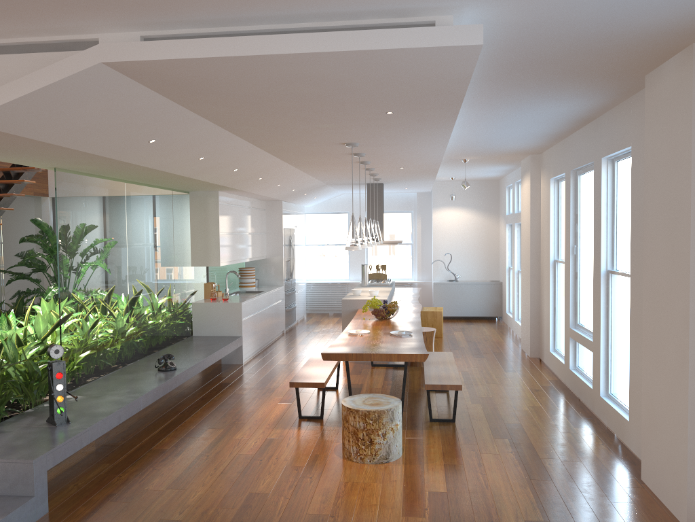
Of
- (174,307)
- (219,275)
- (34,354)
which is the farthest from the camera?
(219,275)

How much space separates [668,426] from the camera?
3.65 meters

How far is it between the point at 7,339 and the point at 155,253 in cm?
193

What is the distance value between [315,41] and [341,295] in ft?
33.2

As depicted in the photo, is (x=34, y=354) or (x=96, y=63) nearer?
(x=96, y=63)

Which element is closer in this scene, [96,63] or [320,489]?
[96,63]

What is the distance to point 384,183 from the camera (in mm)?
10171

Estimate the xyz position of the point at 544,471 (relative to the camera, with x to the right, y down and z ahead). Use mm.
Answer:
(1392, 1483, 4249)

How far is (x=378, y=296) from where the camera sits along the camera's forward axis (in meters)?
8.28

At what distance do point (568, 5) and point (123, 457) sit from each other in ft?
13.9

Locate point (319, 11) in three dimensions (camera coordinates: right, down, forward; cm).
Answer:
(-13, -114, 275)

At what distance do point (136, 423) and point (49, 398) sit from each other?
1.28 metres

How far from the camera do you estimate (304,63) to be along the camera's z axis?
9.68 feet

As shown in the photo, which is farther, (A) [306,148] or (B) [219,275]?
(B) [219,275]

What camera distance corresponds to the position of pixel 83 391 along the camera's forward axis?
203 inches

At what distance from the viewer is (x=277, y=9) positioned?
273 cm

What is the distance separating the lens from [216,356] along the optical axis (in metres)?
6.83

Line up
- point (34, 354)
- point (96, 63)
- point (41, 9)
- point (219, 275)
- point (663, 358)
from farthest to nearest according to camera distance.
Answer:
1. point (219, 275)
2. point (34, 354)
3. point (663, 358)
4. point (96, 63)
5. point (41, 9)

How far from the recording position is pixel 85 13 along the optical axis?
274 cm

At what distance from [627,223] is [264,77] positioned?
3.38 meters

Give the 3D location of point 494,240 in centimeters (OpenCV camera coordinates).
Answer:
(291, -40, 1191)

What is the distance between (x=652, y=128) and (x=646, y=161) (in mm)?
219

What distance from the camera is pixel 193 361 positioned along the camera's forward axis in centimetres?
634
